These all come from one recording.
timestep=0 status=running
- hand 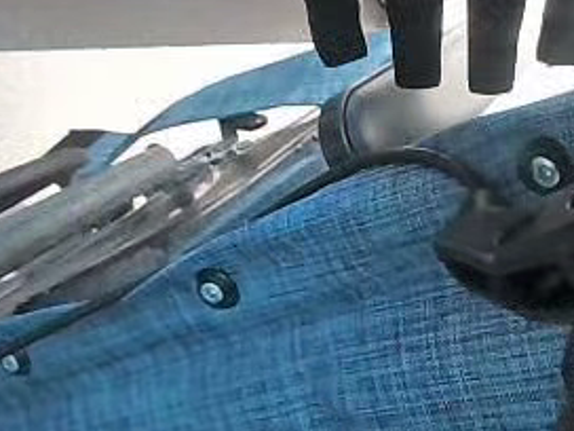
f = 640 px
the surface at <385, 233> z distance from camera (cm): 16
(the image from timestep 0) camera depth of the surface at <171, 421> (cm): 24
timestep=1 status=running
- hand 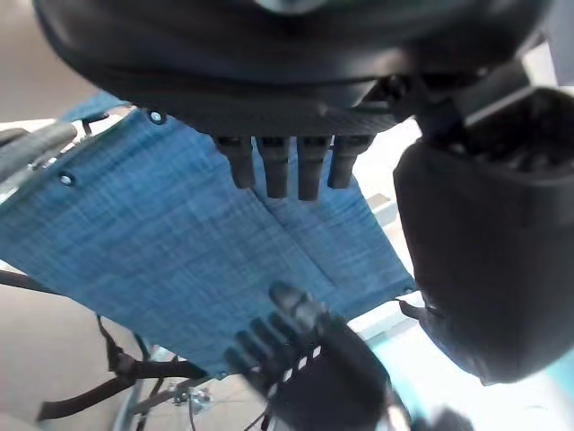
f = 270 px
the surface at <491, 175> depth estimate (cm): 5
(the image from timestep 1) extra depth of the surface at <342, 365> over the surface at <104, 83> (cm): 19
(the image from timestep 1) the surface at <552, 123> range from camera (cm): 5
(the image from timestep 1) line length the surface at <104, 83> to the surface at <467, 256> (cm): 9
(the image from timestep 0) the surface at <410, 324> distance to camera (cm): 16
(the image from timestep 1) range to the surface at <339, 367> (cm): 25
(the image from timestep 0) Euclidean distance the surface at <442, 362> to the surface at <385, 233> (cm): 3
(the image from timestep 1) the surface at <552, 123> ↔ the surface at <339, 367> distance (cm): 25
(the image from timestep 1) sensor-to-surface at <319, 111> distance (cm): 6
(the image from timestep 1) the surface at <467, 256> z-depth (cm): 7
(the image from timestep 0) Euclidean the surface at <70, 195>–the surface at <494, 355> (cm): 15
